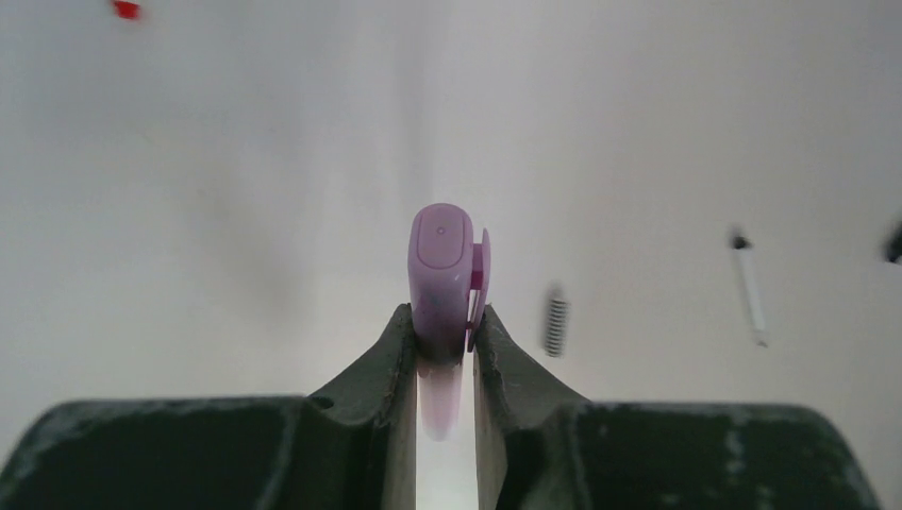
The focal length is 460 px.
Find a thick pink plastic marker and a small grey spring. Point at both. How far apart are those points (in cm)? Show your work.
Thick pink plastic marker: at (449, 262), depth ≈ 9.9 cm
Small grey spring: at (555, 313), depth ≈ 27.4 cm
Difference in the image plane ≈ 7.0 cm
Depth difference = 27.4 − 9.9 = 17.5 cm
Straight-line distance = √(difference in the image plane² + depth difference²) = √(7.0² + 17.5²) = 18.8 cm
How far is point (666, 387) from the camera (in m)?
0.31
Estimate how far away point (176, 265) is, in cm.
21.2
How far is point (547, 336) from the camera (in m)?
0.28
